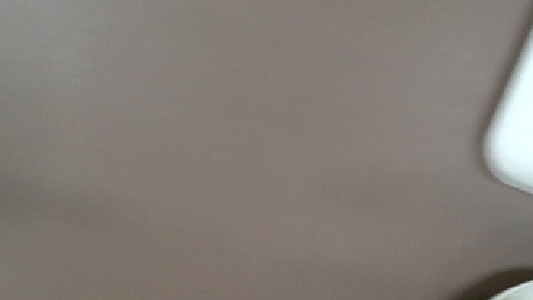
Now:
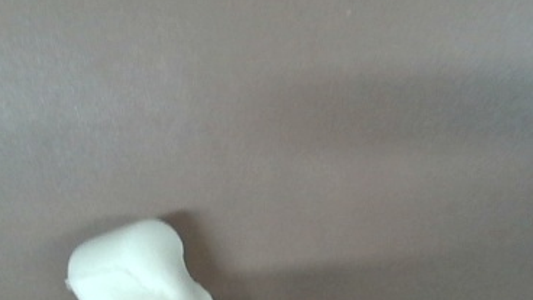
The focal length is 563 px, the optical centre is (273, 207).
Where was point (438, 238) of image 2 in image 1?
[220, 48]
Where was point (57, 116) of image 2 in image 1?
out of view
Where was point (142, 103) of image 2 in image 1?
out of view
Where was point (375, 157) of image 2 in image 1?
out of view
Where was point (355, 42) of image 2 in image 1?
out of view
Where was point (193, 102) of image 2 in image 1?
out of view
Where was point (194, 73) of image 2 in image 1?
out of view
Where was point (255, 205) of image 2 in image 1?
out of view
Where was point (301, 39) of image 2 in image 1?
out of view
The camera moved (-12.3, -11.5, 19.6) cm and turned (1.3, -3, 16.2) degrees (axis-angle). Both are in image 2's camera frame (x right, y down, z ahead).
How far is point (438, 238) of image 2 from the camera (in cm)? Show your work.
Same point in image 1: (220, 48)
Lens distortion: small
With the camera's turn undone = (220, 48) rotated by (-1.3, 3, -16.2) degrees = (210, 79)
Parallax in x = 210 - 438 = -228 px
Pixels from centre = 210 - 273 = -63 px
Depth = (focal length * move right - pixels from centre * move ahead) / parallax = (563 * (-12.3) - (-63) * 19.6) / (-228) = (-6924.9 - (-1234.8)) / (-228) = -5690.1 / (-228) = 25.0 cm
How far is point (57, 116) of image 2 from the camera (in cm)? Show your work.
Same point in image 1: out of view, so can't triangulate
Depth by eye ~ 23.4 cm
